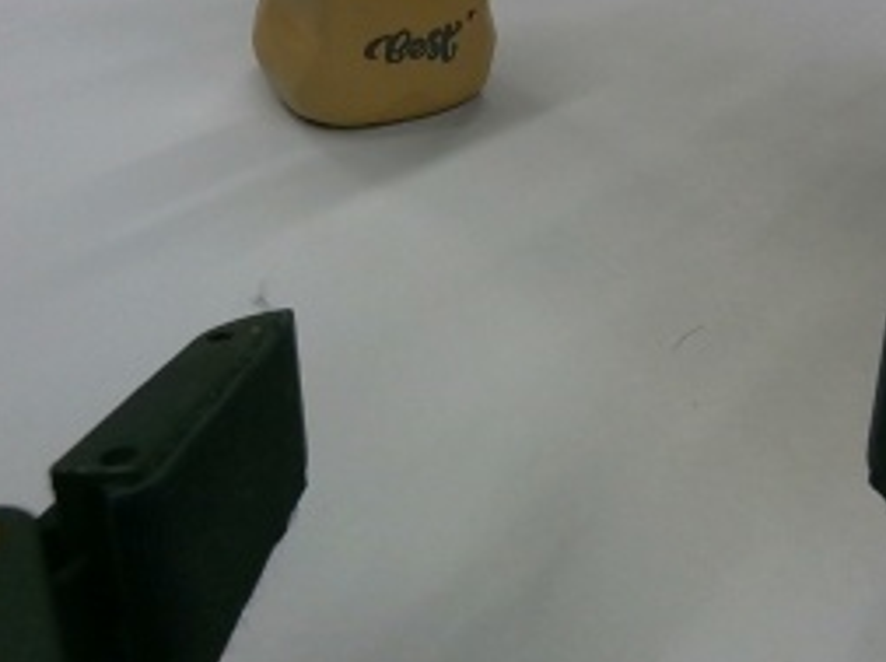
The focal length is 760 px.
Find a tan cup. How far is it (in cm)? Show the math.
Position in the image: (376, 36)
Edges: (260, 1), (488, 1)
Size in the image = 488 - 260 = 228 px
Real size ≈ 7.4 cm
Depth = focal length × real size / size in the image = 760 × 7.4 / 228 = 24.7 cm
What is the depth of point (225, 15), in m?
0.31
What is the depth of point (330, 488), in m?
0.17
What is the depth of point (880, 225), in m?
0.27
